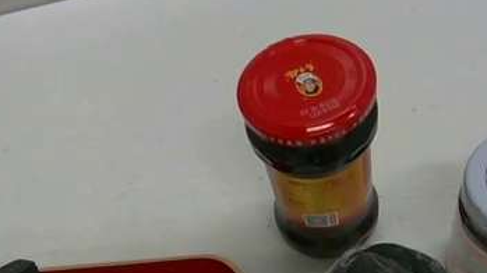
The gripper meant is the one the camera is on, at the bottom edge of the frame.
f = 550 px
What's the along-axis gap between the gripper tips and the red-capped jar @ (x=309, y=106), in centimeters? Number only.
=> 11.3
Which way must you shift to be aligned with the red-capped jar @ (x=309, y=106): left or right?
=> right
